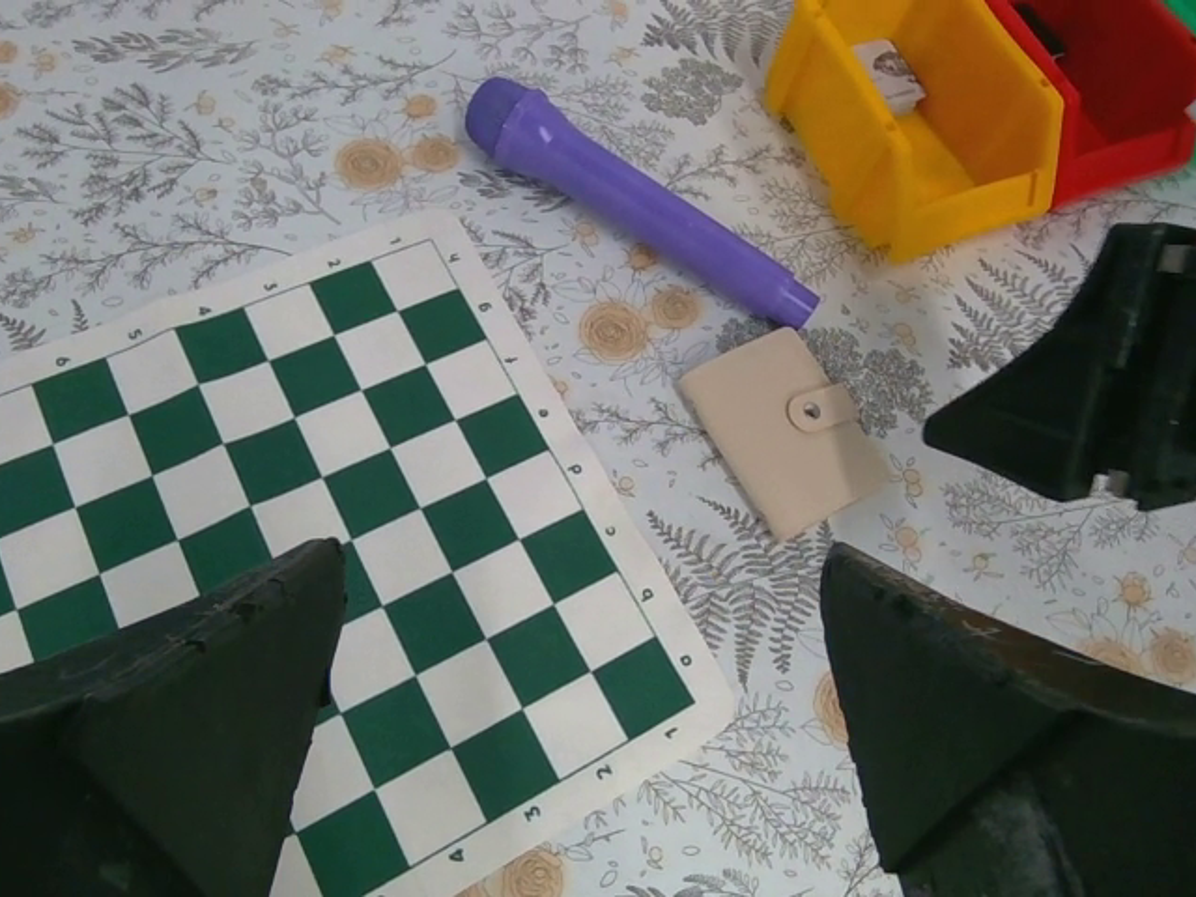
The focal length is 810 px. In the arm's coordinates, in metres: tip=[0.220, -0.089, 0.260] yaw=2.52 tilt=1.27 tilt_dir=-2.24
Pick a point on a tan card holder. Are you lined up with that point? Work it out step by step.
Tan card holder: pixel (780, 415)
Where the gripper would land, going straight down: (516, 701)
Gap right in the picture ≈ 0.135 m
Gap up in the picture ≈ 0.147 m
Picture right, in the arm's axes = (cos(yaw), sin(yaw)) = (cos(2.52), sin(2.52)) = (-0.813, 0.582)
Picture up, in the arm's axes = (-sin(yaw), cos(yaw)) = (-0.582, -0.813)
Move = gap right × picture right + gap up × picture up = 0.135 × (-0.813, 0.582) + 0.147 × (-0.582, -0.813) = (-0.195, -0.041) m
Target = tip + move = (0.220, -0.089) + (-0.195, -0.041) = (0.025, -0.130) m
Distance to move = √((-0.195)² + (-0.041)²) = 0.199 m
Lined up (within 0.02 m)? 0.199 ≥ 0.02, so no
